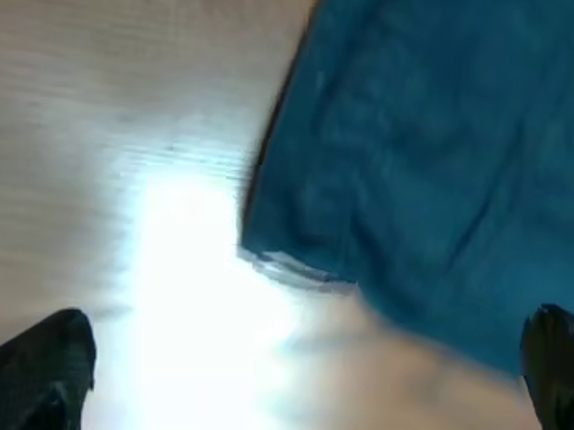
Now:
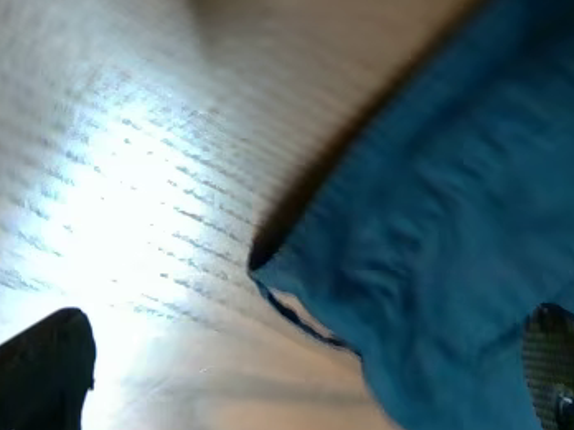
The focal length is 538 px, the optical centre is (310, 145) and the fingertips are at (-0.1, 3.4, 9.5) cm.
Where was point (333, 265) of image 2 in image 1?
[290, 223]
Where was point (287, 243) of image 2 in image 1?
[256, 214]
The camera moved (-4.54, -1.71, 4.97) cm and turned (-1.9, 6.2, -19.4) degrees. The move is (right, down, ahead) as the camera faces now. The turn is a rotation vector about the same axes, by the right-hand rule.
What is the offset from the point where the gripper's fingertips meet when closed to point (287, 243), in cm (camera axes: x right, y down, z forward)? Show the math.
Same point in image 1: (256, 214)
Lens distortion: small
Corrected for the turn = (256, 214) rotated by (1.9, -6.2, 19.4) degrees = (180, 165)
Shift in x = 180 - 287 = -107 px
Pixels from centre = 180 - 310 = -130 px
Depth = (focal length · move right - pixels from centre · move ahead) / shift = (538 · (-4.54) - (-130) · 4.97) / (-107) = (-2442.52 - (-646.1)) / (-107) = -1796.42 / (-107) = 16.8 cm
Right of the camera = (x - centre x) · depth / focal length = (287 - 310) · 16.8 / 538 = -0.7 cm
Down from the camera = (y - centre y) · depth / focal length = (243 - 145) · 16.8 / 538 = 3.1 cm
From the fingertips = (right, down, depth) - fingertips = (-0.7, 3.1, 16.8) - (-0.1, 3.4, 9.5) = (-0.6, -0.3, 7.3) cm
Between the fingers? no
